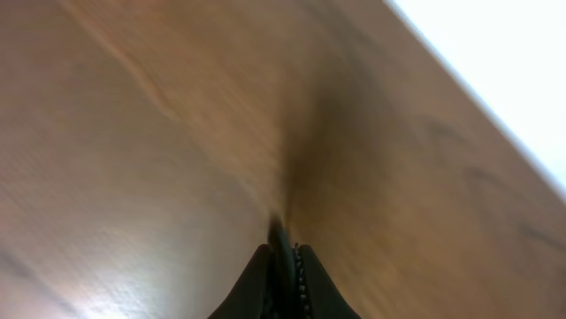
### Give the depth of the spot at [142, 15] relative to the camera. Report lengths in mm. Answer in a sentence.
The range from the camera to the spot at [142, 15] is 333 millimeters.

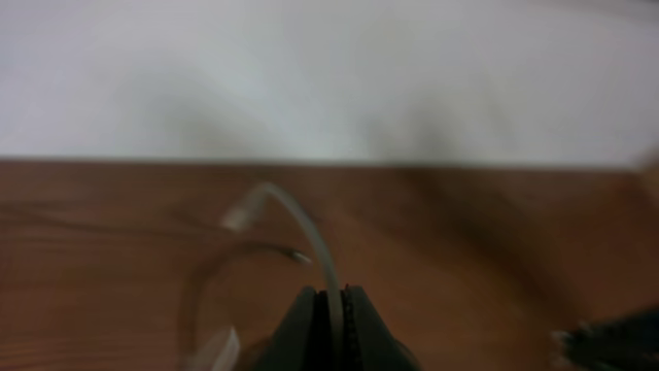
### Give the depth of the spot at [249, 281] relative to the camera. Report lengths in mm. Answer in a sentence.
The range from the camera to the spot at [249, 281] is 497 millimeters.

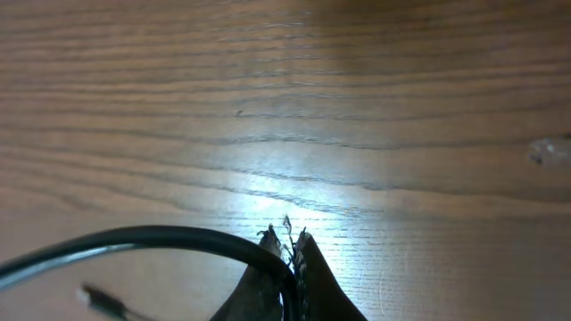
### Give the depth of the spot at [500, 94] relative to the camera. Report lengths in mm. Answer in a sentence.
The range from the camera to the spot at [500, 94] is 145 millimeters.

